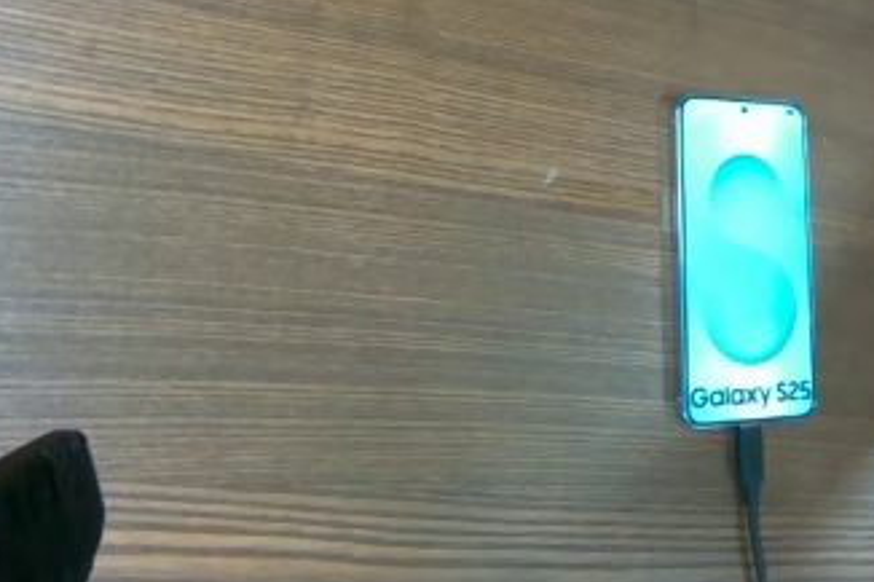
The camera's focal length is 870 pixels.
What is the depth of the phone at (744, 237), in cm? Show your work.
Real size ≈ 14.4 cm
Edges: (741, 101), (750, 423)
Size in the image = sqrt((750 - 741)^2 + (423 - 101)^2) = 322 px
Depth = focal length * real size / size in the image = 870 * 14.4 / 322 = 38.9 cm
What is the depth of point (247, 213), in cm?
32.1
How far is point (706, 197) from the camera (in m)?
0.389
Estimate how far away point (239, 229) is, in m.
0.319
